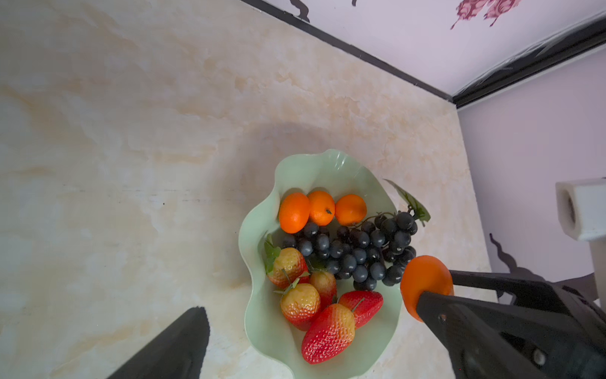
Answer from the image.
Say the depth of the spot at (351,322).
about 257 millimetres
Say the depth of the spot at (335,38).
about 466 millimetres
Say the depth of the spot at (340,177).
about 320 millimetres
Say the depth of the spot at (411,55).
about 546 millimetres
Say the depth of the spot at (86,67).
about 239 millimetres
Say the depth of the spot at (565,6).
about 455 millimetres
